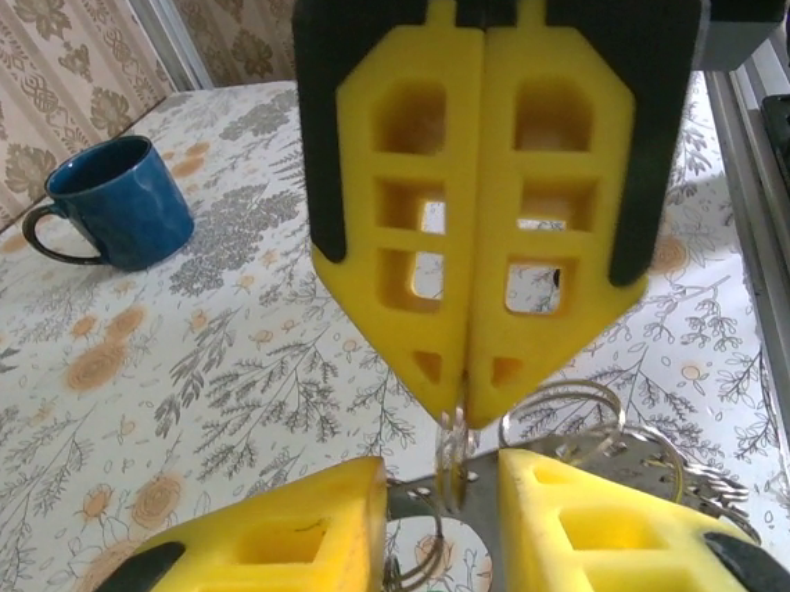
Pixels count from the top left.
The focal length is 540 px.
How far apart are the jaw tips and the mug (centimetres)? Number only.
41.4
